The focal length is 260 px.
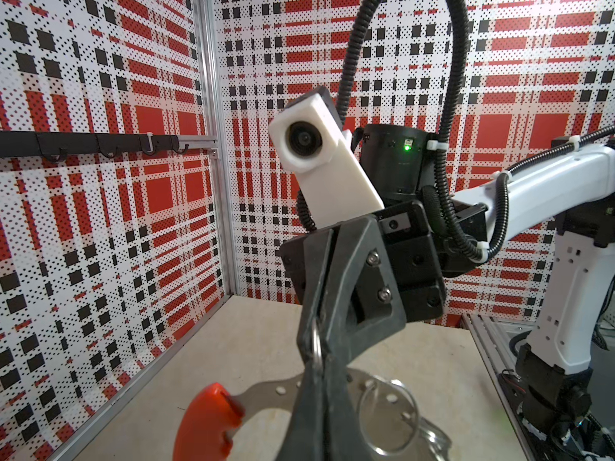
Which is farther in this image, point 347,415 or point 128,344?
point 128,344

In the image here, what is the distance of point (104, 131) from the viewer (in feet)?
1.600

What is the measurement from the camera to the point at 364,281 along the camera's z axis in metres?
0.149

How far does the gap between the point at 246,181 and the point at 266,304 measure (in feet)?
1.174

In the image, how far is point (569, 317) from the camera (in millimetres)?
345

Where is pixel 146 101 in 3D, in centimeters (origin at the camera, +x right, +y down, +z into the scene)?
(-33.4, -25.2, 56.2)

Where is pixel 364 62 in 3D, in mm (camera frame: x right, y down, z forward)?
(142, -383, 619)

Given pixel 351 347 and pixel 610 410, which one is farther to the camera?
pixel 610 410

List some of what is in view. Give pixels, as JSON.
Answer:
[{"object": "grey hoop", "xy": [267, 393]}]

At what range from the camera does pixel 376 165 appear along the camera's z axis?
0.735ft

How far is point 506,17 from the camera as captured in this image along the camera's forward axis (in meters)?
0.520

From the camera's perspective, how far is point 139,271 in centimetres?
60.4

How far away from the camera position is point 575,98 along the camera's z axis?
0.524m

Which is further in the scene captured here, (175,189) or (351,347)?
(175,189)

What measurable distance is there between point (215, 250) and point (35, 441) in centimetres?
49.4

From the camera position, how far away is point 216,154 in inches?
30.48

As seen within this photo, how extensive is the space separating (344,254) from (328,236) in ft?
0.088

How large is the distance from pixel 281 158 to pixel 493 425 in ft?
1.906
